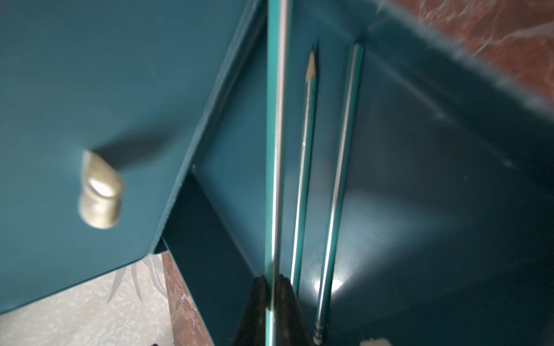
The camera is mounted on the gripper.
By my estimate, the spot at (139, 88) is 6 centimetres from the camera.
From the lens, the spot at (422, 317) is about 10 centimetres away.
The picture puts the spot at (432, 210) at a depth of 10 centimetres.
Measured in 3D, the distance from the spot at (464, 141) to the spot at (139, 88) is 13 centimetres.
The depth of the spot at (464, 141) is 9 centimetres.
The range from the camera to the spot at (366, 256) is 12 centimetres.
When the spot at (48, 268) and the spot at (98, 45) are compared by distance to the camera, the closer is the spot at (98, 45).
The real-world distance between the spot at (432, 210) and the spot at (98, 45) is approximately 14 centimetres.
